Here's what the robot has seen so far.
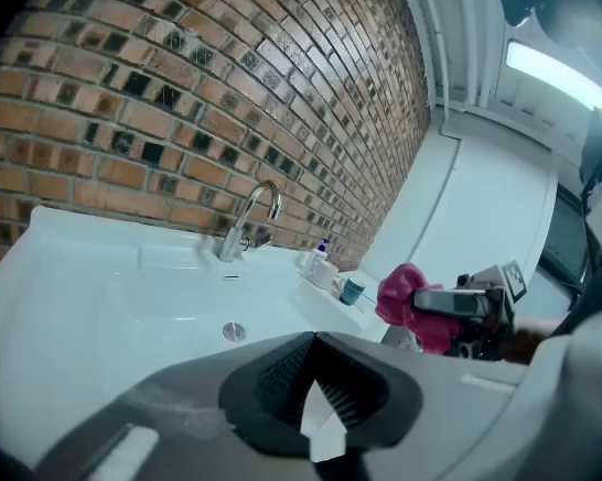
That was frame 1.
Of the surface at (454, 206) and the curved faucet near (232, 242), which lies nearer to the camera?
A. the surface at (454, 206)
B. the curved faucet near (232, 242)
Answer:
B. the curved faucet near (232, 242)
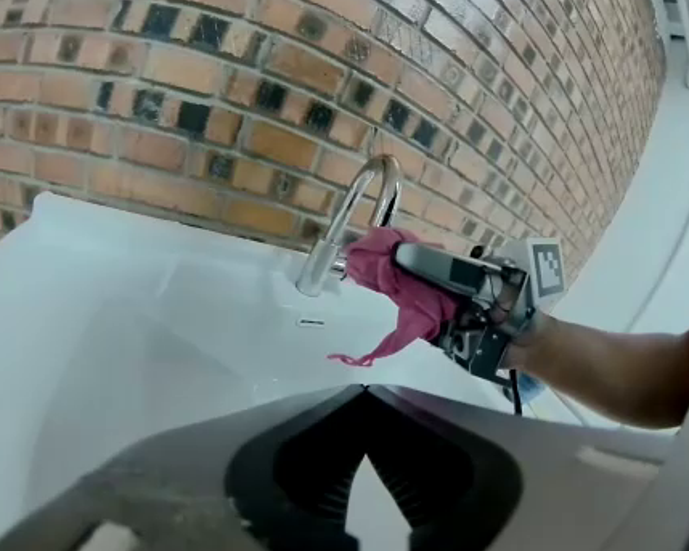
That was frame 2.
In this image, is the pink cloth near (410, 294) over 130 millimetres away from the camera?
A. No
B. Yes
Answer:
B. Yes
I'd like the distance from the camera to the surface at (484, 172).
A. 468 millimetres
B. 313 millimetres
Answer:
A. 468 millimetres
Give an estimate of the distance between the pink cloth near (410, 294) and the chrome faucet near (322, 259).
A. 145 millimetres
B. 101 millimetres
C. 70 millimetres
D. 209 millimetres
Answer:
D. 209 millimetres
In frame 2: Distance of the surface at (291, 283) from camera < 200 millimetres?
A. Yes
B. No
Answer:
B. No
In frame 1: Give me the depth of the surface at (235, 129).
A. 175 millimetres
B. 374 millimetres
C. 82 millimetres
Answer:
B. 374 millimetres
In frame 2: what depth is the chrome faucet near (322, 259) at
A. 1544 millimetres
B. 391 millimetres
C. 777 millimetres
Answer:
B. 391 millimetres
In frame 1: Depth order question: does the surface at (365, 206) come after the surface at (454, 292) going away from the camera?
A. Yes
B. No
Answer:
A. Yes
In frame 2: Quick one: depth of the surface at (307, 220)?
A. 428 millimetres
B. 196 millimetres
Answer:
A. 428 millimetres
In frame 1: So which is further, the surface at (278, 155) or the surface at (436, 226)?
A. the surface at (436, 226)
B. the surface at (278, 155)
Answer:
A. the surface at (436, 226)
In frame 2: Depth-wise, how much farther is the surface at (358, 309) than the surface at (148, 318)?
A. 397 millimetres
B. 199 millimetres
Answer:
B. 199 millimetres
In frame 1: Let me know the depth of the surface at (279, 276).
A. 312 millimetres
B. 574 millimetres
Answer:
B. 574 millimetres
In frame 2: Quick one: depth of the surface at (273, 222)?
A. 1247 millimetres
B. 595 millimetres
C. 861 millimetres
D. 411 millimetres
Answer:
D. 411 millimetres
